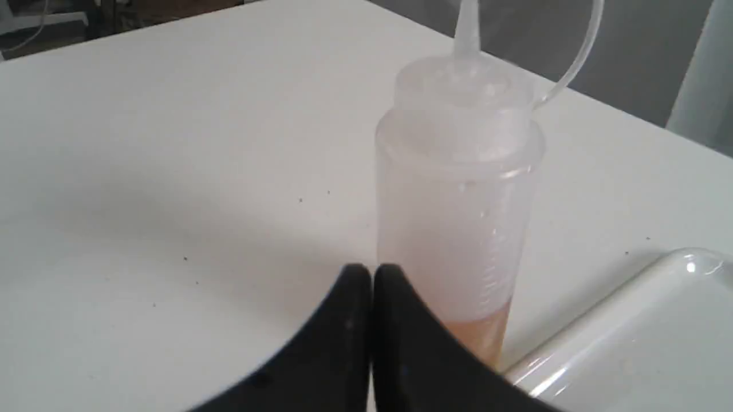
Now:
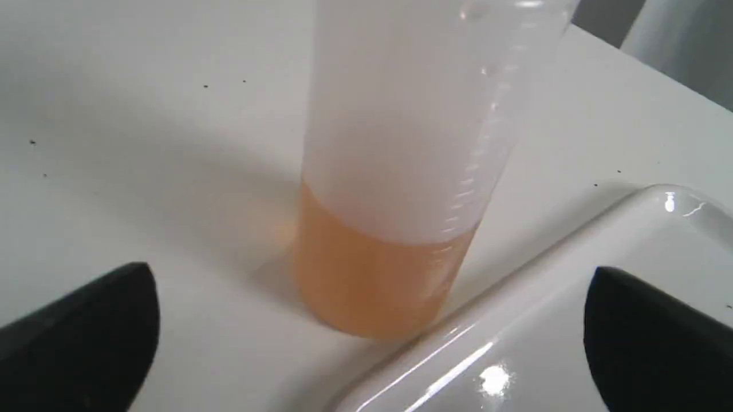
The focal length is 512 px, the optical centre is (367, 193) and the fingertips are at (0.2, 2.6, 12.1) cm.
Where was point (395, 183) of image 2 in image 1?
[440, 283]
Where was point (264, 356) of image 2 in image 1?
out of view
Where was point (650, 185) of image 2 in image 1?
[674, 249]
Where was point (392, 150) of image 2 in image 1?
[434, 262]
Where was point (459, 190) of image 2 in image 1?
[484, 284]
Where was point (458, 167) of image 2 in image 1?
[480, 269]
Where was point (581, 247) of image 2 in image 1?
[611, 309]
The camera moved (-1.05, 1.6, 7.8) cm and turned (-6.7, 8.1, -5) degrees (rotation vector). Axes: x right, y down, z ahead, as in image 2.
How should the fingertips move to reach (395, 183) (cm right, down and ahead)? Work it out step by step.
In image 1: (440, 283)
Lens distortion: small
Corrected for the turn = (440, 283) rotated by (6.7, -8.1, 5) degrees = (361, 224)
Parallax in y = 224 - 183 = 41 px
Pixels from centre = 224 - 193 = 31 px
Depth = (focal length * move down - pixels from centre * move ahead) / parallax = (512 * 1.6 - 31 * 7.8) / 41 = (819.2 - 241.8) / 41 = 577.4 / 41 = 14.1 cm
Right of the camera = (x - centre x) * depth / focal length = (395 - 367) * 14.1 / 512 = 0.8 cm
Down from the camera = (y - centre y) * depth / focal length = (183 - 193) * 14.1 / 512 = -0.3 cm
Offset = (right, down, depth) - fingertips = (0.8, -0.3, 14.1) - (0.2, 2.6, 12.1) = (0.6, -2.9, 2.0) cm
Is that point where the fingertips would close? no
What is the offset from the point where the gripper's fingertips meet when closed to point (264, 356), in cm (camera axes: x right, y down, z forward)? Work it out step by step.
In image 1: out of view, so can't triangulate
Depth by eye ≈ 19.3 cm
Right of the camera = (x - centre x) * depth / focal length = (264 - 367) * 19.3 / 512 = -3.9 cm
Down from the camera = (y - centre y) * depth / focal length = (356 - 193) * 19.3 / 512 = 6.1 cm
Offset = (right, down, depth) - fingertips = (-3.9, 6.1, 19.3) - (0.2, 2.6, 12.1) = (-4.1, 3.5, 7.2) cm
Is that point where the fingertips would close? no
